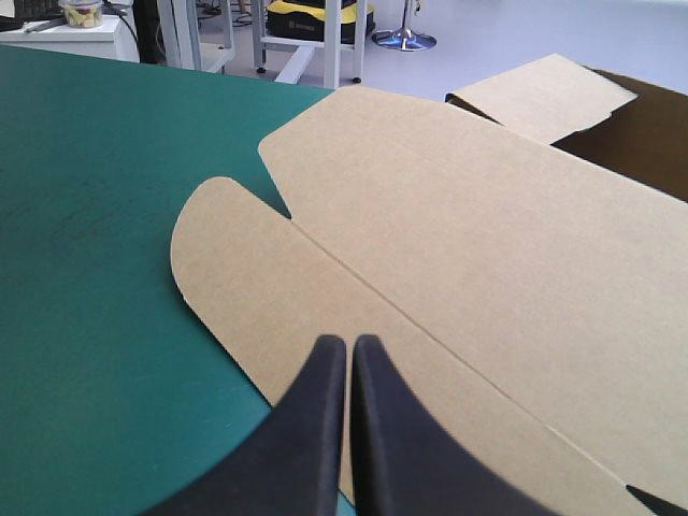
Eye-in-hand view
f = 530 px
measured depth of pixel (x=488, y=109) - 0.471 m
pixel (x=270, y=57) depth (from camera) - 2.883 m
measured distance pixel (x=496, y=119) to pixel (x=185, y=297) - 0.295 m
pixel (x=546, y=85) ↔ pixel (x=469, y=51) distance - 2.772 m
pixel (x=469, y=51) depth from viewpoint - 3.084 m
